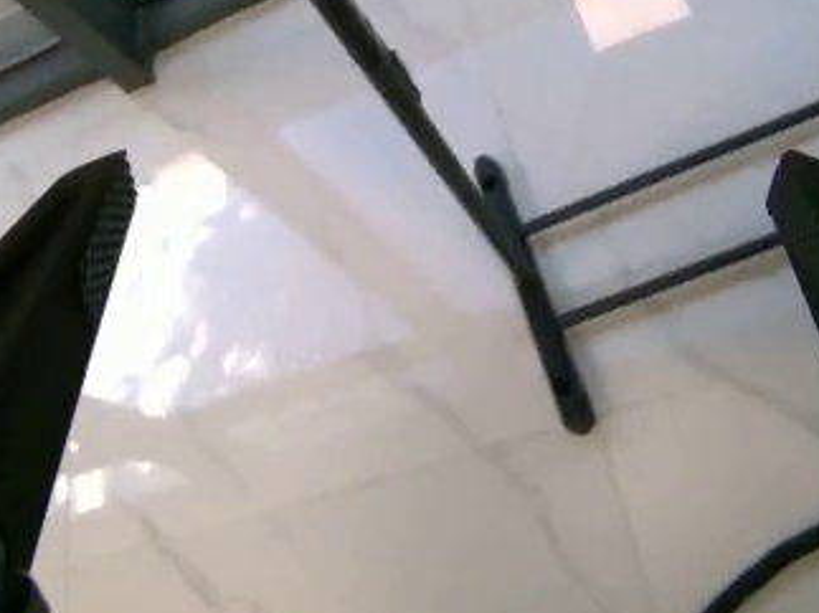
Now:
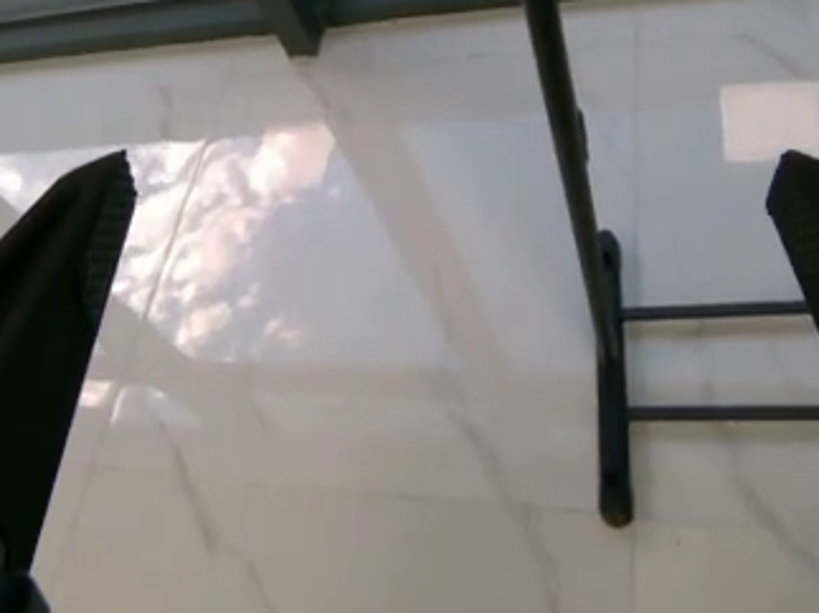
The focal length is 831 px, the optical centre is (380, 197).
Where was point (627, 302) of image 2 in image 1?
[526, 217]
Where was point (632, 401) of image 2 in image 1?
[560, 309]
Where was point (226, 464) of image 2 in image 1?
[200, 514]
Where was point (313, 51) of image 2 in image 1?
[148, 80]
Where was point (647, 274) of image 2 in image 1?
[536, 183]
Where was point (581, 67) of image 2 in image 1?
[412, 7]
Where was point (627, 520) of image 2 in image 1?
[591, 423]
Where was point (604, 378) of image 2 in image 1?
[526, 297]
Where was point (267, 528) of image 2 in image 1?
[259, 560]
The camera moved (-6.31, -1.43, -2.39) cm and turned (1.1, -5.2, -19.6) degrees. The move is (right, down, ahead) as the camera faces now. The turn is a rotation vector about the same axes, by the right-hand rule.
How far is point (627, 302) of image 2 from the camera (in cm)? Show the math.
Match in image 1: (526, 217)
Lens distortion: small
Without the rotation = (526, 217) rotated by (-1.1, 5.2, 19.6) degrees = (586, 295)
Disparity in x = 586 − 627 = -41 px
Pixels from centre = 586 − 380 = 206 px
Depth = (focal length × move right − pixels from centre × move ahead) / disparity = (831 × (-6.31) − 206 × (-2.39)) / (-41) = (-5243.61 − (-492.34)) / (-41) = -4751.27 / (-41) = 115.9 cm
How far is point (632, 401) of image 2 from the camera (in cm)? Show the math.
Match in image 1: (560, 309)
Lens distortion: small
Without the rotation = (560, 309) rotated by (-1.1, 5.2, 19.6) degrees = (588, 396)
Disparity in x = 588 − 632 = -44 px
Pixels from centre = 588 − 380 = 208 px
Depth = (focal length × move right − pixels from centre × move ahead) / disparity = (831 × (-6.31) − 208 × (-2.39)) / (-44) = (-5243.61 − (-497.12)) / (-44) = -4746.49 / (-44) = 107.9 cm
